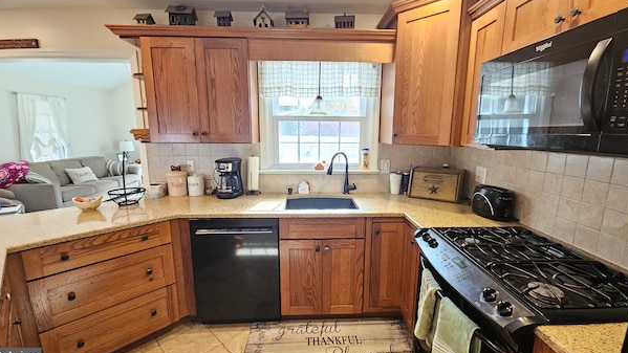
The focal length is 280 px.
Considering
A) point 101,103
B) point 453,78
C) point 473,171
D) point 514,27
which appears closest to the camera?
point 514,27

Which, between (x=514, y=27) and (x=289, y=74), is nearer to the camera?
(x=514, y=27)

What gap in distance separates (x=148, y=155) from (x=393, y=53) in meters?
2.16

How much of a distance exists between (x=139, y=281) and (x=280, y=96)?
5.58 feet

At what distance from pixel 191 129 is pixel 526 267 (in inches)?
84.7

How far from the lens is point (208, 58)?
2045 mm

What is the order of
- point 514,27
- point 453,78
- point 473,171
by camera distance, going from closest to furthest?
point 514,27
point 453,78
point 473,171

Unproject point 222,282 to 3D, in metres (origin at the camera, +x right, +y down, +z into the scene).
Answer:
(-0.65, 0.75, 2.00)

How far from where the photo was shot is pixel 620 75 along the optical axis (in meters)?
0.75

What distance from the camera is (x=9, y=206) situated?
3.35 metres

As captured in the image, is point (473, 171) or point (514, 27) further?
point (473, 171)

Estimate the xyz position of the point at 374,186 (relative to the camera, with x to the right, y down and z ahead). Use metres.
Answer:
(0.54, 0.09, 2.51)

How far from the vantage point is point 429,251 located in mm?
1375

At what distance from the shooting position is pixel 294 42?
208cm

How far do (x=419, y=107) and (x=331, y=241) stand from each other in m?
1.11

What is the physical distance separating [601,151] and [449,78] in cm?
114

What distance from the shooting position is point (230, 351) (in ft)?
6.08

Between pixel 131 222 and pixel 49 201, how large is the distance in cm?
389

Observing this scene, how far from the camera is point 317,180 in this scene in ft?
8.21

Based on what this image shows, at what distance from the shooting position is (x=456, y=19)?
174 cm

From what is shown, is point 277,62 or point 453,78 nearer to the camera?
point 453,78

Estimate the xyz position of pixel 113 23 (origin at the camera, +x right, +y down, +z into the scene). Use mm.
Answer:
(-1598, -1221, 2280)

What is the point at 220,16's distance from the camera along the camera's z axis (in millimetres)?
2123
